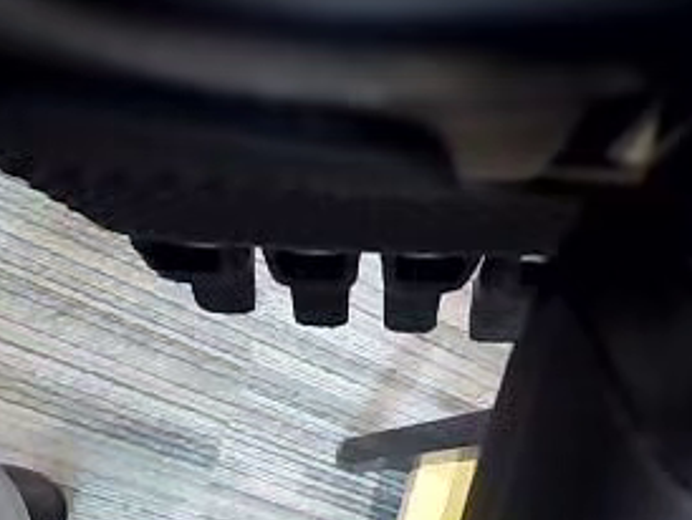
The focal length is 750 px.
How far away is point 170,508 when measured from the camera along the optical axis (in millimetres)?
535

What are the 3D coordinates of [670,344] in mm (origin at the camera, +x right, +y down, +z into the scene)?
(18, 5, 40)

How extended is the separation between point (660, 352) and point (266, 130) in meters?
0.029

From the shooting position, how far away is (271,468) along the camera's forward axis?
57.0cm

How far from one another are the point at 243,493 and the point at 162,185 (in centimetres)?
53.4

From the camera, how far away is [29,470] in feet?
1.667

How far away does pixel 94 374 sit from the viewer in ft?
1.768

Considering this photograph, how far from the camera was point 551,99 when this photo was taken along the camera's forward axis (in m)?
0.049

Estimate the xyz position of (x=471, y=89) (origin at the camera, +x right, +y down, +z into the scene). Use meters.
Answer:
(0.008, -0.010, 0.050)

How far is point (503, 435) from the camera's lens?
5.4 centimetres

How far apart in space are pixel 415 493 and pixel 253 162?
1.607 feet

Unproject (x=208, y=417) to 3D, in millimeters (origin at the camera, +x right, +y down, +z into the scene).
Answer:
(-104, 118, 561)

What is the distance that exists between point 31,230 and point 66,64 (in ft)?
1.752

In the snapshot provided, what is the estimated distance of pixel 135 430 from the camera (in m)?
0.539

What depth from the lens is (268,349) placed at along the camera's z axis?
592 mm

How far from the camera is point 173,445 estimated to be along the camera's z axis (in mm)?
547

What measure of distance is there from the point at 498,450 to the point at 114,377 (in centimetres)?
52.6

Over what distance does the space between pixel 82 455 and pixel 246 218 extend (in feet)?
1.680
